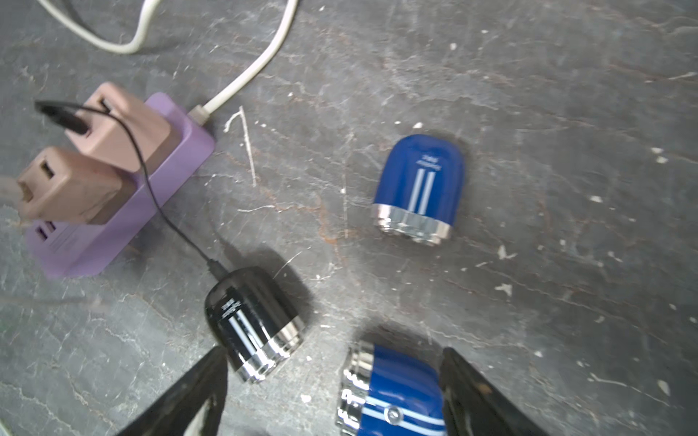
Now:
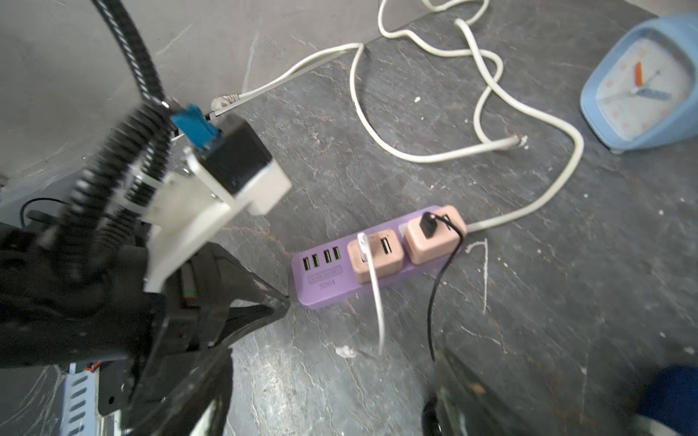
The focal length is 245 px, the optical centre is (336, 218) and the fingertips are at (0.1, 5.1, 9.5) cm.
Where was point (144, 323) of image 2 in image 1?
out of view
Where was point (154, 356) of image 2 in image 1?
out of view
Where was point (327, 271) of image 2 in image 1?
[66, 231]
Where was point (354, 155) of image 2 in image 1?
[80, 76]
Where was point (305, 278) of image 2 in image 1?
[46, 249]
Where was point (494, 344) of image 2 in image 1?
[269, 209]
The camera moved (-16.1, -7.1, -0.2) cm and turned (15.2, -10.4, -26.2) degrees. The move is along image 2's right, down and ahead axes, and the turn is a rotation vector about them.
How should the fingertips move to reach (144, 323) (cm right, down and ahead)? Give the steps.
Same point in image 1: out of view, so can't triangulate
Depth ≈ 12.7 cm
Right of the camera ≈ -9.9 cm
Down from the camera ≈ 5.1 cm
Offset = (right, down, depth) - fingertips = (-9.9, 5.1, 12.7) - (0.1, 5.1, 9.5) = (-10.0, 0.0, 3.2) cm
Is that point where the fingertips would close? no
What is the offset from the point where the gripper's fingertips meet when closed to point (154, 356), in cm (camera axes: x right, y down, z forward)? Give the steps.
Same point in image 1: out of view, so can't triangulate
Depth ≈ 11.3 cm
Right of the camera ≈ -8.4 cm
Down from the camera ≈ 6.0 cm
Offset = (right, down, depth) - fingertips = (-8.4, 6.0, 11.3) - (0.1, 5.1, 9.5) = (-8.5, 0.9, 1.8) cm
Is that point where the fingertips would close? no
